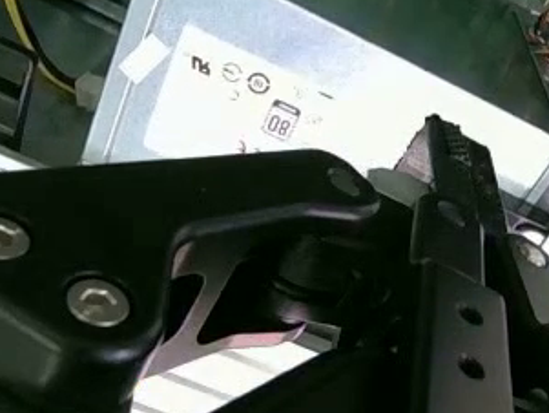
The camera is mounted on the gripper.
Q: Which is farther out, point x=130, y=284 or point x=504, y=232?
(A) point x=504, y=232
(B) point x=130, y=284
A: (A) point x=504, y=232
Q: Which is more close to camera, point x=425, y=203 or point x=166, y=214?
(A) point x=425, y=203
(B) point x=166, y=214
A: (B) point x=166, y=214
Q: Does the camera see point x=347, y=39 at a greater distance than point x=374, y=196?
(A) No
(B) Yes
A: (B) Yes
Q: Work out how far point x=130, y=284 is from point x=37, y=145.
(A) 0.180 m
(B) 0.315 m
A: (A) 0.180 m
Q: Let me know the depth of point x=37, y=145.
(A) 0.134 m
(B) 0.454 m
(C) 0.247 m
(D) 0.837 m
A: (C) 0.247 m
